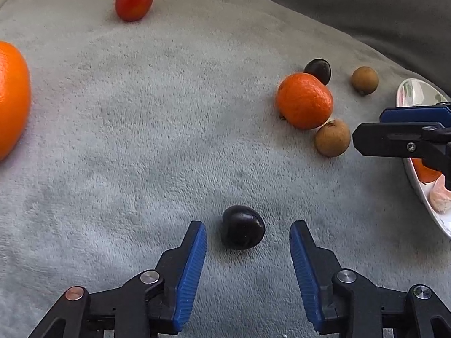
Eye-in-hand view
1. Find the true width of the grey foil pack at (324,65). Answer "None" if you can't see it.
None
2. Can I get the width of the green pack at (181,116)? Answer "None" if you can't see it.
None
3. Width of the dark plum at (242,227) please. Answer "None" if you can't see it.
Approx. 2.3 centimetres
